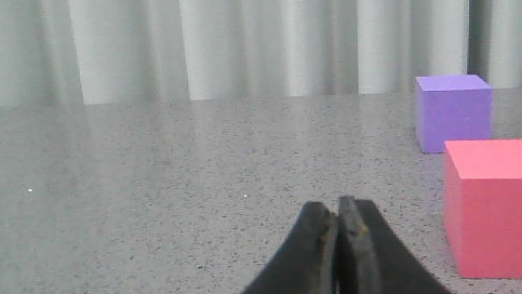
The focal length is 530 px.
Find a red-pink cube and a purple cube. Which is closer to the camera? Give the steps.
Red-pink cube: pixel (509, 214), depth ≈ 28.4 cm
Purple cube: pixel (454, 102), depth ≈ 47.3 cm
Depths: 28.4 < 47.3
Answer: red-pink cube
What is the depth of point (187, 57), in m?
0.704
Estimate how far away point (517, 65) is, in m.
0.718
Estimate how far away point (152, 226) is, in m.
0.373
